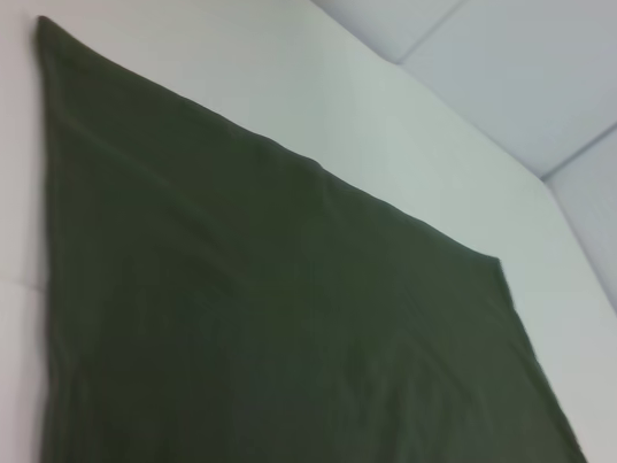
What is the distance between the camera and the spot at pixel 614,283? ~100.7 cm
i need the depth for the spot at pixel 324,123 ~65.0 cm
I want to know how far the spot at pixel 349,61 is from the camera. ~80.7 cm
Quick sanity check: the spot at pixel 614,41 more than 57 cm out from the camera? Reply YES or NO. YES
From the camera, how far is the spot at pixel 517,199? ~96.7 cm
From the camera, how far is the spot at pixel 187,308? ~37.1 cm
